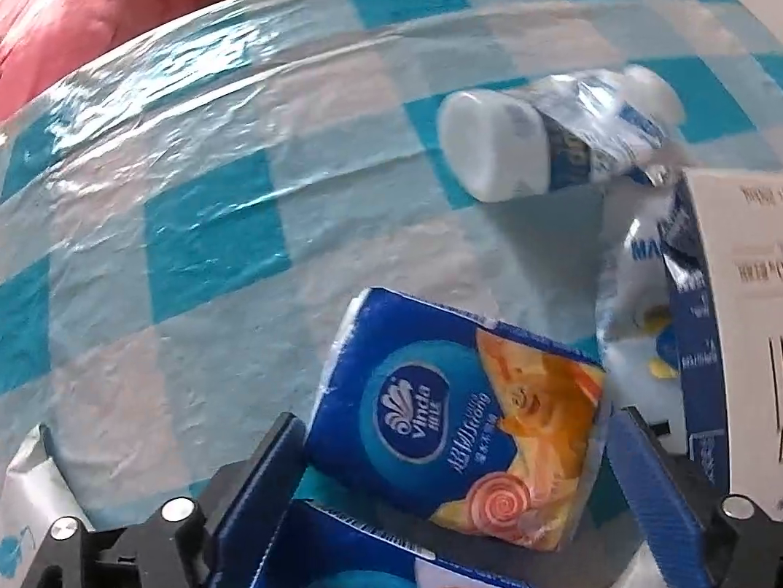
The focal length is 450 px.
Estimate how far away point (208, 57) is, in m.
0.18
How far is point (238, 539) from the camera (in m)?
0.07
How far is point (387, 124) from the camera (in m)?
0.17
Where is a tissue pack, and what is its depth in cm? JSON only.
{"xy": [453, 416], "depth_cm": 11.3}
